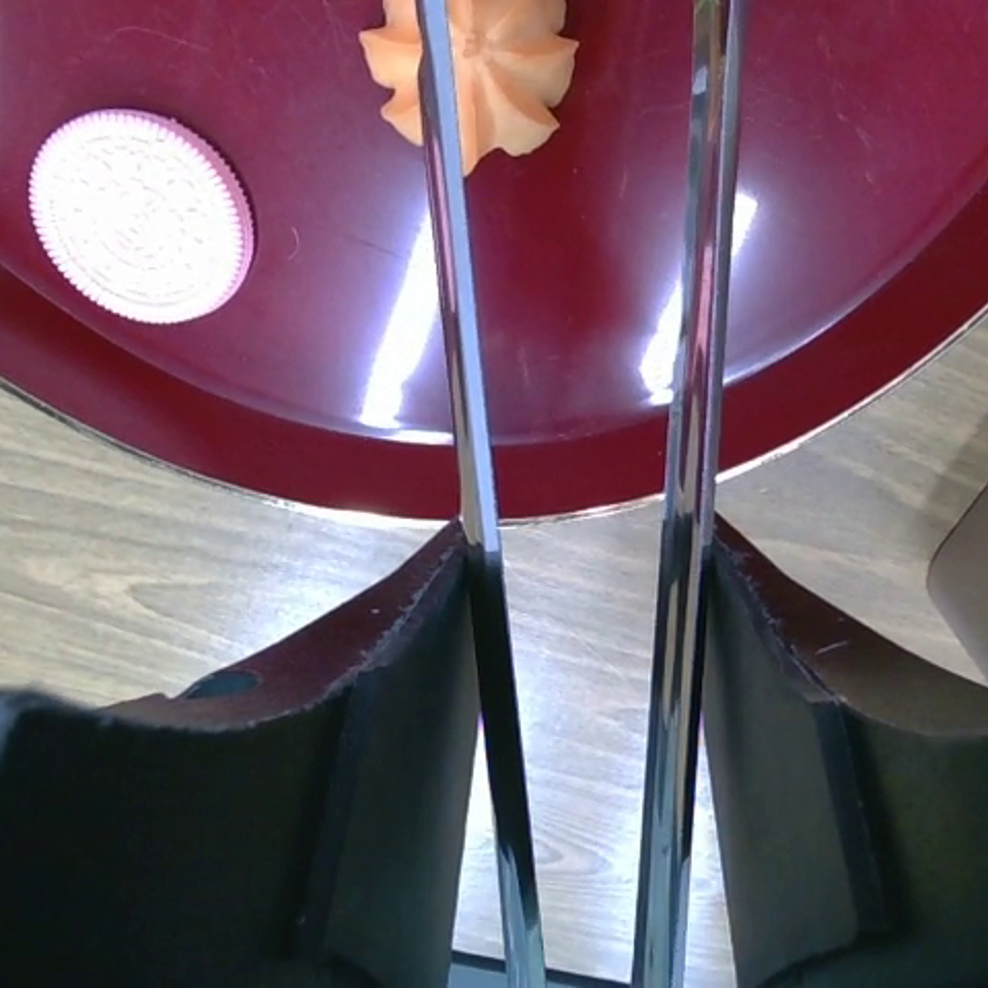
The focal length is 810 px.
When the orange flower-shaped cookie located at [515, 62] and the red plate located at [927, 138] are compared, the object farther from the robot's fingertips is the red plate.
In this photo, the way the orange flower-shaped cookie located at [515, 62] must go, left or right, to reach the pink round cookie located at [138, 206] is left.
